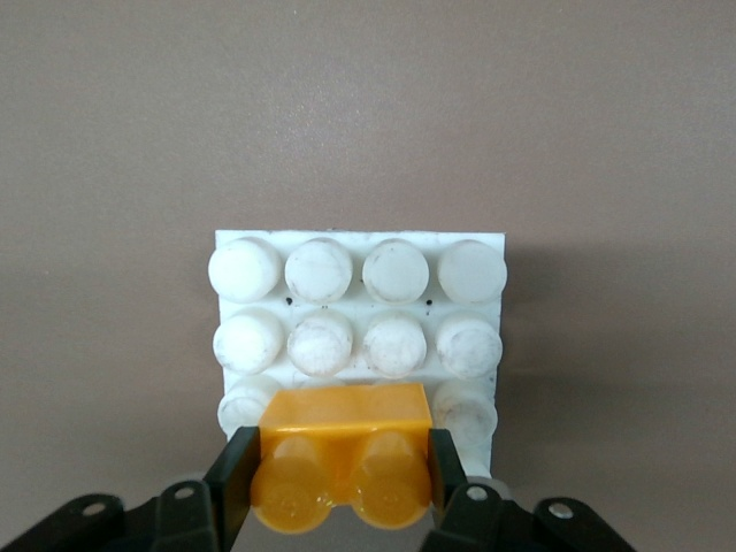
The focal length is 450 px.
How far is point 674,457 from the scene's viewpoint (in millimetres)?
214

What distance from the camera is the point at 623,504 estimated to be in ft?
0.720

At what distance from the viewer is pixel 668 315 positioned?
20.0 centimetres

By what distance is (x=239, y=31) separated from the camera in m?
0.182

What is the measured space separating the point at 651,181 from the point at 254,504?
0.653 ft

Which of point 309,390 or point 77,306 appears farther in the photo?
point 77,306

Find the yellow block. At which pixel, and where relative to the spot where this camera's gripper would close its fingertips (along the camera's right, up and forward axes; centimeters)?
[343, 469], offset (0.0, -0.4, -0.9)

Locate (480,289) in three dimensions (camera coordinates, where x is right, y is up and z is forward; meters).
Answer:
(0.044, -0.003, 0.180)

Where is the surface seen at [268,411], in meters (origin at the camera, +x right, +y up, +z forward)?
(-0.040, -0.050, 0.171)

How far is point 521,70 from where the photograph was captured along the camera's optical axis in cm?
18.2

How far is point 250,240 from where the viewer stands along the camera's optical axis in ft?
0.603

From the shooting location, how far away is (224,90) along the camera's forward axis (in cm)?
18.7

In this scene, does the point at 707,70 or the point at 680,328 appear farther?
the point at 680,328

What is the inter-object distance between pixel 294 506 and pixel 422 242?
0.113m

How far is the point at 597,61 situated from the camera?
180mm

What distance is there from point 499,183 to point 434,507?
12.9 centimetres

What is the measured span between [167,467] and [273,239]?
0.132 meters

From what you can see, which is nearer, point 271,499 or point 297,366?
point 271,499
